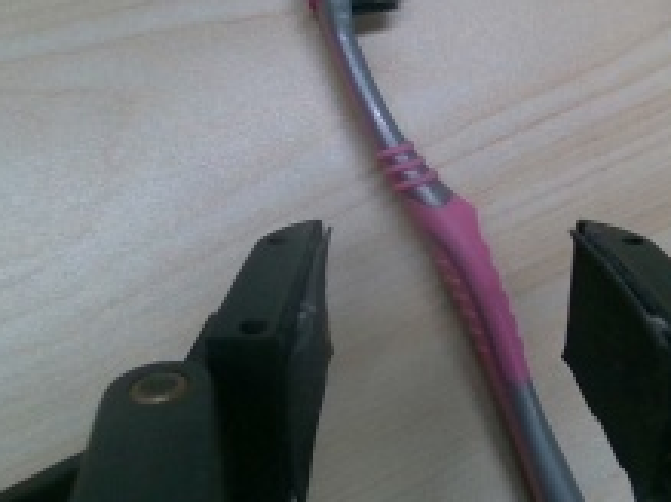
Out of point column 669, row 445 and point column 32, row 117, closest to the camera is point column 669, row 445.
The distance between the lens and the toothbrush at column 458, row 264 is 12.5 centimeters.
From the lens, point column 261, row 228 is about 13.0 centimeters away.
Along the camera's viewing axis, point column 421, row 212 is 12.6 centimeters out.
